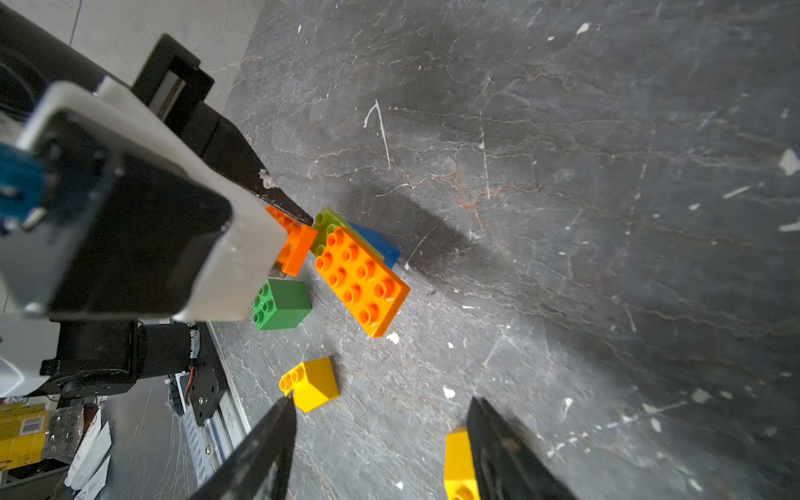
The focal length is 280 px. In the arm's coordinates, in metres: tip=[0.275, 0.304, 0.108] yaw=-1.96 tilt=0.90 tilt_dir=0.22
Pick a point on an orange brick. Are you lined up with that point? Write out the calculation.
Orange brick: at (371, 290)
Where the gripper would land if lowered vertically: (480, 372)
Gap right in the image: about -0.038 m
Gap up in the image: about 0.044 m
Image right, in the arm's axes = (cos(yaw), sin(yaw)) = (cos(-1.96), sin(-1.96)) = (-0.379, -0.925)
Image up, in the arm's axes = (-sin(yaw), cos(yaw)) = (0.925, -0.379)
Move = gap right * image right + gap up * image up = -0.038 * (-0.379, -0.925) + 0.044 * (0.925, -0.379) = (0.055, 0.018) m
Goal = tip + move = (0.275, 0.304) + (0.055, 0.018) = (0.330, 0.322) m
Distance to move = sqrt(0.055^2 + 0.018^2) = 0.058 m
Lined up (within 0.02 m)? 0.058 >= 0.02, so no
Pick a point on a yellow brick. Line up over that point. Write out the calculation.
Yellow brick: at (309, 379)
Where the gripper would land if lowered vertically: (480, 372)
Gap right in the image: about -0.127 m
Gap up in the image: about -0.014 m
Image right, in the arm's axes = (cos(yaw), sin(yaw)) = (cos(-1.96), sin(-1.96)) = (-0.379, -0.925)
Image up, in the arm's axes = (-sin(yaw), cos(yaw)) = (0.925, -0.379)
Move = gap right * image right + gap up * image up = -0.127 * (-0.379, -0.925) + (-0.014) * (0.925, -0.379) = (0.035, 0.123) m
Goal = tip + move = (0.275, 0.304) + (0.035, 0.123) = (0.310, 0.427) m
Distance to move = sqrt(0.035^2 + 0.123^2) = 0.128 m
Lined up before moving (within 0.02 m)? 0.128 >= 0.02, so no
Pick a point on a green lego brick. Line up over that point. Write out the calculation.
Green lego brick: at (281, 304)
Where the gripper would land if lowered vertically: (480, 372)
Gap right in the image: about -0.161 m
Gap up in the image: about 0.041 m
Image right, in the arm's axes = (cos(yaw), sin(yaw)) = (cos(-1.96), sin(-1.96)) = (-0.379, -0.925)
Image up, in the arm's axes = (-sin(yaw), cos(yaw)) = (0.925, -0.379)
Move = gap right * image right + gap up * image up = -0.161 * (-0.379, -0.925) + 0.041 * (0.925, -0.379) = (0.099, 0.133) m
Goal = tip + move = (0.275, 0.304) + (0.099, 0.133) = (0.374, 0.437) m
Distance to move = sqrt(0.099^2 + 0.133^2) = 0.166 m
Lined up before moving (within 0.02 m)? 0.166 >= 0.02, so no
